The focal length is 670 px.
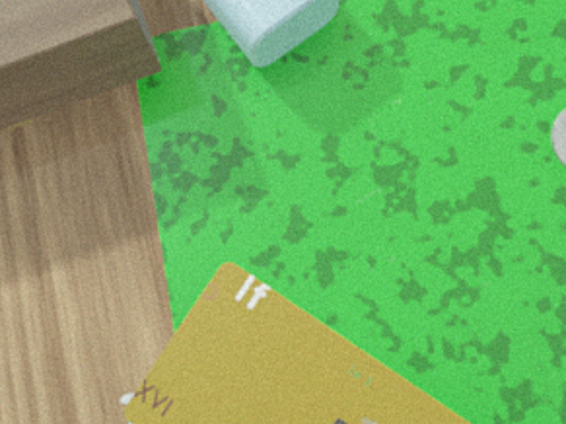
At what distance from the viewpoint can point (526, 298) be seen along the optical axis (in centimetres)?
19.5

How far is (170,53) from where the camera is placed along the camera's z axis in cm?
21.1

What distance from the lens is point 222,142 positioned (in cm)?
20.5

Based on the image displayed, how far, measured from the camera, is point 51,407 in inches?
7.57
